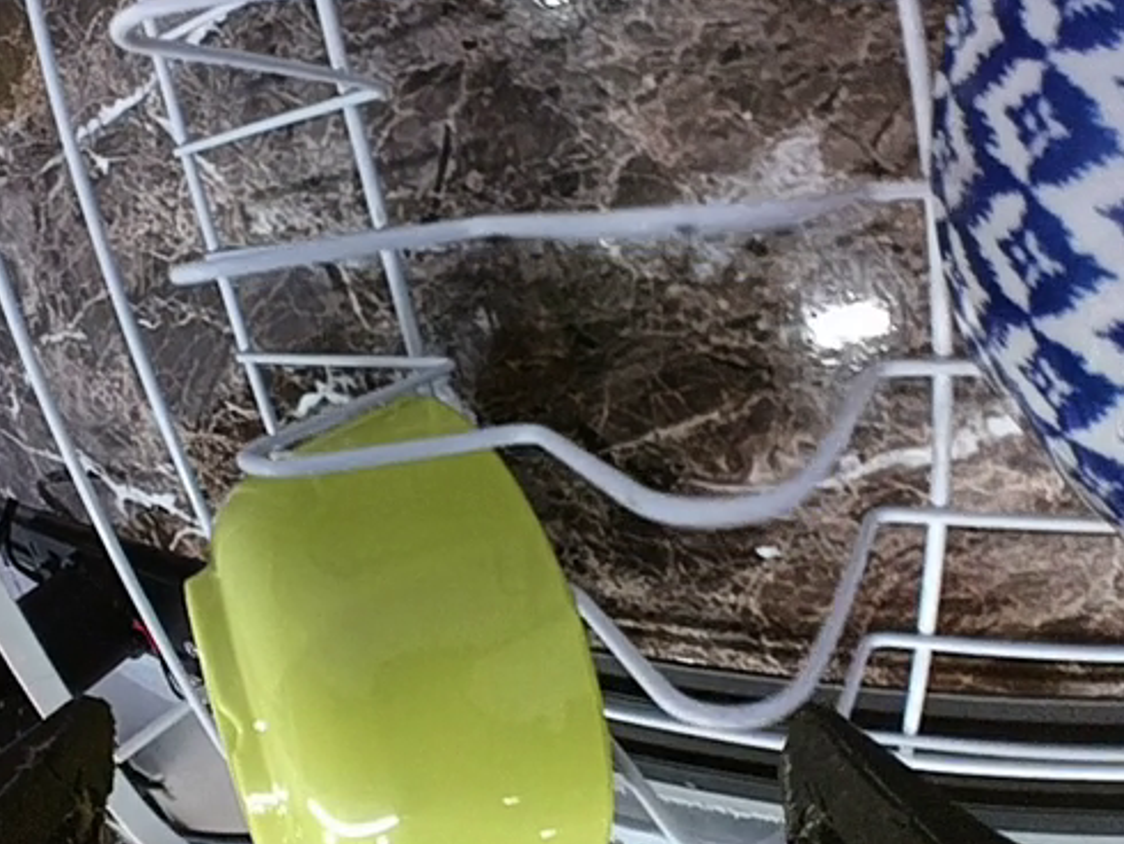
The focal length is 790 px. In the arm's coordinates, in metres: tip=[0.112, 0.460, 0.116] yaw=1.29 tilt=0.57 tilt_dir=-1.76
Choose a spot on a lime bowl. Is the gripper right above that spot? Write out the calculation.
Lime bowl: at (411, 682)
Spot straight below the gripper: (482, 718)
Error right in the image ≈ -0.011 m
Error up in the image ≈ 0.001 m
Image right, in the arm's axes = (cos(yaw), sin(yaw)) = (cos(1.29), sin(1.29)) = (0.277, 0.961)
Image up, in the arm's axes = (-sin(yaw), cos(yaw)) = (-0.961, 0.277)
Move = error right × image right + error up × image up = -0.011 × (0.277, 0.961) + 0.001 × (-0.961, 0.277) = (-0.004, -0.010) m
Target = tip + move = (0.112, 0.460) + (-0.004, -0.010) = (0.108, 0.450) m
Distance to move = √((-0.004)² + (-0.010)²) = 0.011 m
Lined up (within 0.02 m)? 0.011 < 0.02, so yes
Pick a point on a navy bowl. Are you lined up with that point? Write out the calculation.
Navy bowl: at (1088, 223)
Spot straight below the gripper: (482, 718)
Error right in the image ≈ 0.054 m
Error up in the image ≈ 0.073 m
Image right, in the arm's axes = (cos(yaw), sin(yaw)) = (cos(1.29), sin(1.29)) = (0.277, 0.961)
Image up, in the arm's axes = (-sin(yaw), cos(yaw)) = (-0.961, 0.277)
Move = error right × image right + error up × image up = 0.054 × (0.277, 0.961) + 0.073 × (-0.961, 0.277) = (-0.055, 0.072) m
Target = tip + move = (0.112, 0.460) + (-0.055, 0.072) = (0.057, 0.532) m
Distance to move = √((-0.055)² + 0.072²) = 0.091 m
Lined up (within 0.02 m)? 0.091 ≥ 0.02, so no
